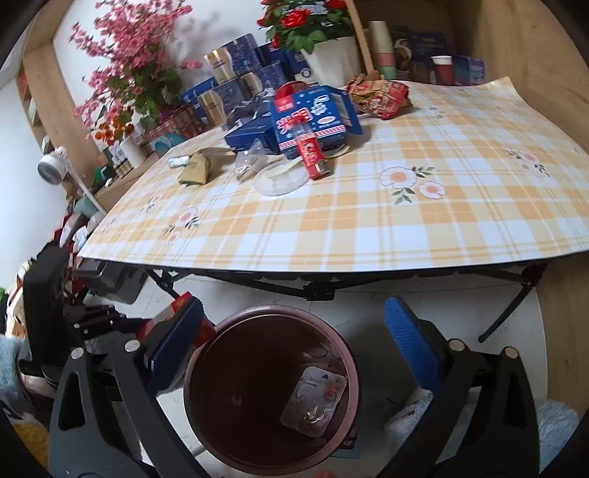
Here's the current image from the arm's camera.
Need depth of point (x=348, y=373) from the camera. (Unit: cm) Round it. 23
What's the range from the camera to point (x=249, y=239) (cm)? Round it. 21
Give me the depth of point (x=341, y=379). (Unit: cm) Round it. 42
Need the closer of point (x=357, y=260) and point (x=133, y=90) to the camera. point (x=357, y=260)
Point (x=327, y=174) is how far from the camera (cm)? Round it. 24
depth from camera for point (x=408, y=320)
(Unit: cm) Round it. 8
